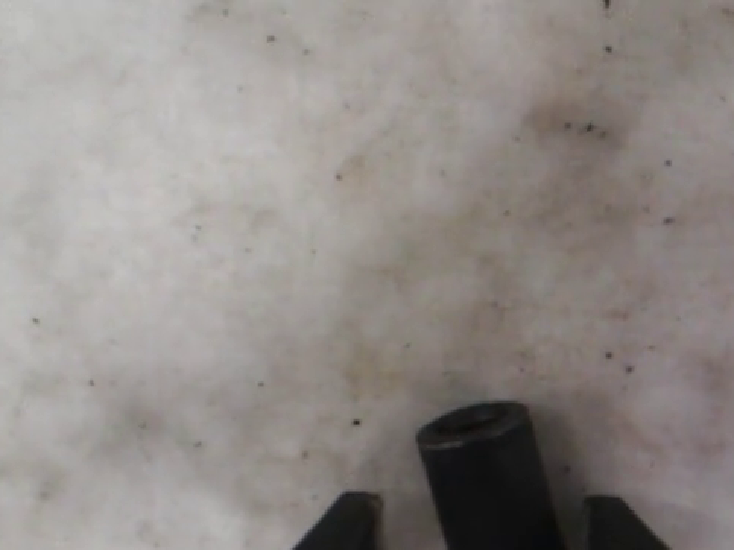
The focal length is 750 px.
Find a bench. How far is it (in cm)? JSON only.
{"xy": [207, 228], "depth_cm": 11.8}
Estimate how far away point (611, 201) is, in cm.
11.4
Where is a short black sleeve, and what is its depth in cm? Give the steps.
Location: (493, 540)
Opposite edges: (445, 541), (555, 512)
Size in pixels = √((555 - 445)² + (541 - 512)²) = 114 px
Actual size ≈ 1.8 cm
Distance = focal length × actual size / size in pixels = 750 × 1.8 / 114 = 11.8 cm
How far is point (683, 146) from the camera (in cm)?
11.2
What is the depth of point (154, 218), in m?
0.118
